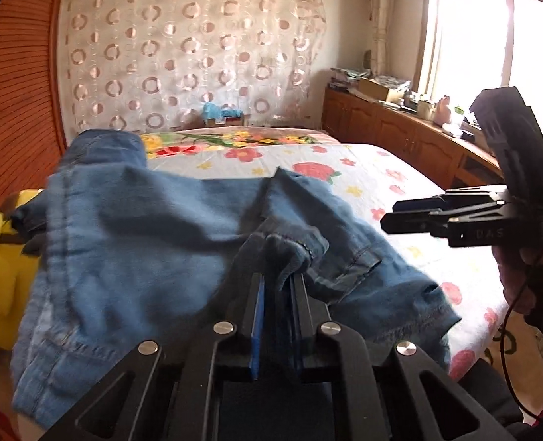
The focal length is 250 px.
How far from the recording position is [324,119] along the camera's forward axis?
2248 millimetres

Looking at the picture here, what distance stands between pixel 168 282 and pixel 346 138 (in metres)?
2.149

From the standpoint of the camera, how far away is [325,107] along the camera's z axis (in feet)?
7.216

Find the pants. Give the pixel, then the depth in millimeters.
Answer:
(156,241), 196 millimeters

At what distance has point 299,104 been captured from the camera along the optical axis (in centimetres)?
213.3

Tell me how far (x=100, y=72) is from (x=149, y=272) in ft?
6.945

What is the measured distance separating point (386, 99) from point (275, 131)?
37.00 inches

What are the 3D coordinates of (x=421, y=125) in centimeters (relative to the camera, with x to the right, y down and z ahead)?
(96.1, -61.9, 128.9)

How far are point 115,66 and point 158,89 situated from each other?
45.1 cm

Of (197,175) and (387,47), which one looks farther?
(387,47)

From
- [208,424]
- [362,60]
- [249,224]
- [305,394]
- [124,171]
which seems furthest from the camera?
[362,60]

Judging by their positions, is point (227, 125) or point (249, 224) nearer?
point (249, 224)

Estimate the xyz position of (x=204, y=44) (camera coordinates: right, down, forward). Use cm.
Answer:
(-54.7, -142.1, 156.4)

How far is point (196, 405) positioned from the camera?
0.144 ft

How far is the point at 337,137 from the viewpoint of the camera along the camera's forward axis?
214.1cm

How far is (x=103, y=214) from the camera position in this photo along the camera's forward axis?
174mm

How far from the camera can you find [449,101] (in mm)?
1232

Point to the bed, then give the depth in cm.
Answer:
(367, 164), 47.1 cm

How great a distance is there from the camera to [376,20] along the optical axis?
1.543m
